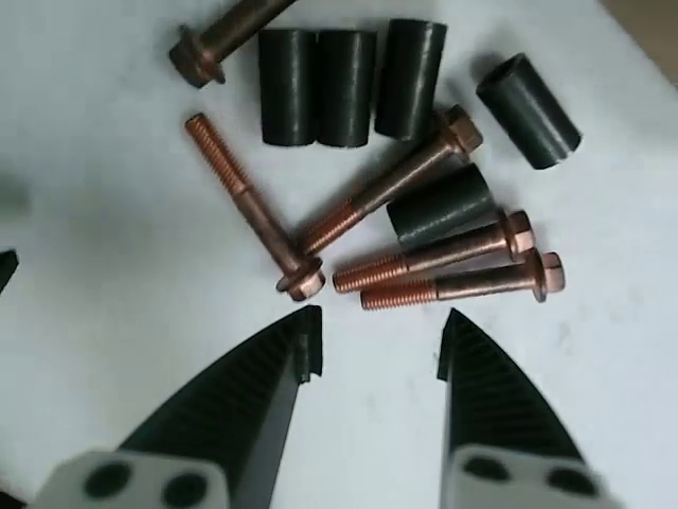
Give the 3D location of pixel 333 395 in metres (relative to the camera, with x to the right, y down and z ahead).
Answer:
(-0.007, 0.064, 0.218)

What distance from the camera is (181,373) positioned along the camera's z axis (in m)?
0.216

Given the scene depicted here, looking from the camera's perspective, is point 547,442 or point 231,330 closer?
point 547,442

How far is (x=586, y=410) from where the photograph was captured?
21.6 cm

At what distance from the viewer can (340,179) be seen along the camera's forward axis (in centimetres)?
17.2

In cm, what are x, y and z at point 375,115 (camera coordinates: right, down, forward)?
(0.9, -4.7, 16.1)

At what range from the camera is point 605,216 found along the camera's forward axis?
17.5 cm

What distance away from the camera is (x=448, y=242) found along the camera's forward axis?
0.177m

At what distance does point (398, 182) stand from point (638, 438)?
17.1cm

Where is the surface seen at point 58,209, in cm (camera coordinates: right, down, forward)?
(-11.0, -1.7, 18.2)

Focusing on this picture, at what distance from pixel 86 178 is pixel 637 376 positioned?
237 millimetres

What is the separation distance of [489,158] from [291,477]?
0.183 meters

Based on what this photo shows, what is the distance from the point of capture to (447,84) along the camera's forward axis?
157mm

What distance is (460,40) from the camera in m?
0.152

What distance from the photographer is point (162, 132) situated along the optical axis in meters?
0.168

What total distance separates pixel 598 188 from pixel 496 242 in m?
0.041

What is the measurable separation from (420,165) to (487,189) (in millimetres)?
24

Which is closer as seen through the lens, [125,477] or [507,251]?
[125,477]

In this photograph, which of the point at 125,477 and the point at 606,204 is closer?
the point at 125,477

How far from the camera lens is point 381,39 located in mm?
153

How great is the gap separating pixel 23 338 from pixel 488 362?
7.97 inches
